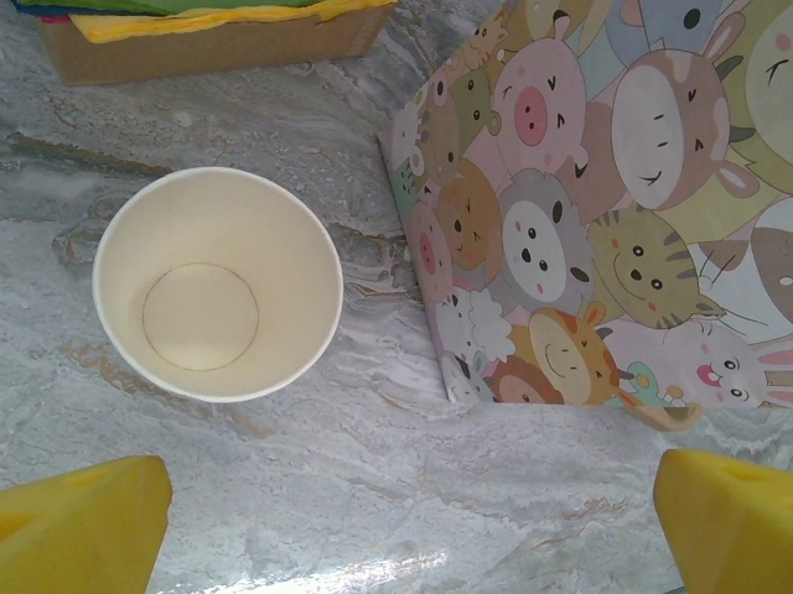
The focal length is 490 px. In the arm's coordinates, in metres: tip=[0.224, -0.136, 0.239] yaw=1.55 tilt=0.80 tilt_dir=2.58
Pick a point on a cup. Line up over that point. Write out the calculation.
Cup: pixel (218, 284)
Going straight down, the gripper lands at: (231, 429)
Gap right in the picture: about -0.017 m
Gap up in the picture: about 0.082 m
Picture right, in the arm's axes = (cos(yaw), sin(yaw)) = (cos(1.55), sin(1.55)) = (0.021, 1.000)
Picture up, in the arm's axes = (-sin(yaw), cos(yaw)) = (-1.000, 0.021)
Move = gap right * picture right + gap up * picture up = -0.017 * (0.021, 1.000) + 0.082 * (-1.000, 0.021) = (-0.082, -0.015) m
Goal = tip + move = (0.224, -0.136) + (-0.082, -0.015) = (0.142, -0.151) m
Distance to move = sqrt((-0.082)^2 + (-0.015)^2) = 0.083 m
Already lined up (within 0.02 m)? 0.083 >= 0.02, so no
